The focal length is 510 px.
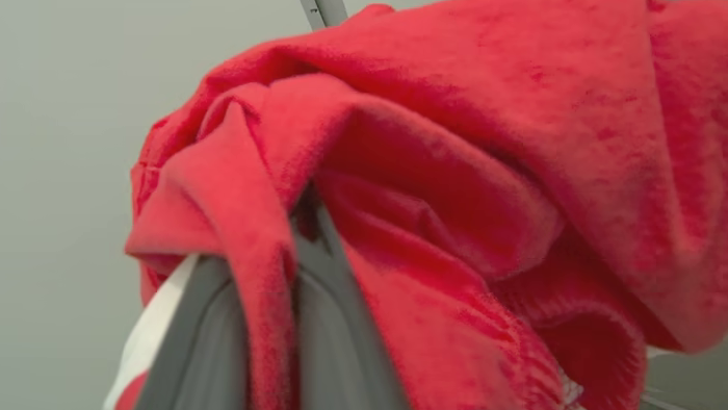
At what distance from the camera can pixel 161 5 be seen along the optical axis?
1.719 ft

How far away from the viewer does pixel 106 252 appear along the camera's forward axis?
524 millimetres

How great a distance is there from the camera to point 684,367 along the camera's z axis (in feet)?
1.645

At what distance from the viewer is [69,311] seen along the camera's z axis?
19.71 inches

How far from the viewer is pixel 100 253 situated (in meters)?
0.518

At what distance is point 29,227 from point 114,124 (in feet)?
0.453

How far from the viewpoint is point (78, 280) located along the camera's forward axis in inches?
19.83

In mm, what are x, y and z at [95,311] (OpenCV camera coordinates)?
(-293, 121, 525)

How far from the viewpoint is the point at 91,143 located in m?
0.487

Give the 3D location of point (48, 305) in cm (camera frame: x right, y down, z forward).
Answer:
(-32.3, 10.8, 48.1)

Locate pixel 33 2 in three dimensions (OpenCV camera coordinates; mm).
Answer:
(-309, -191, 410)

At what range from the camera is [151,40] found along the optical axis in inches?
20.52

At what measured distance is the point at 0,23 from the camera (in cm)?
39.0
